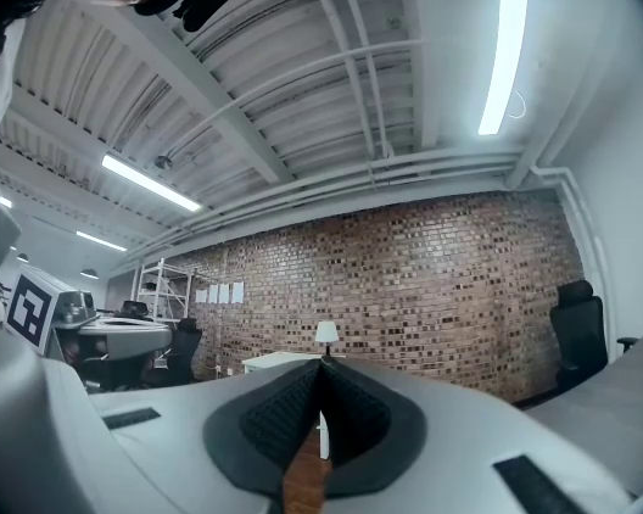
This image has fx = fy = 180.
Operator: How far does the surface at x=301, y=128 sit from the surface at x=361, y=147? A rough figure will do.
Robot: 27 inches
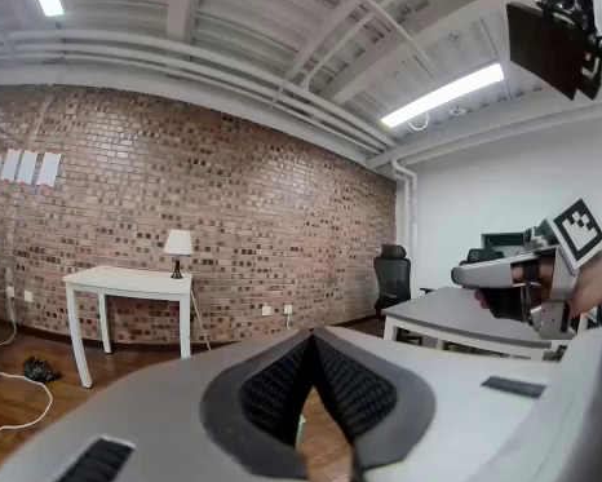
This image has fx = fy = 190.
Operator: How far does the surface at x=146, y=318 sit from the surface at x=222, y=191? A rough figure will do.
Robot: 50 inches
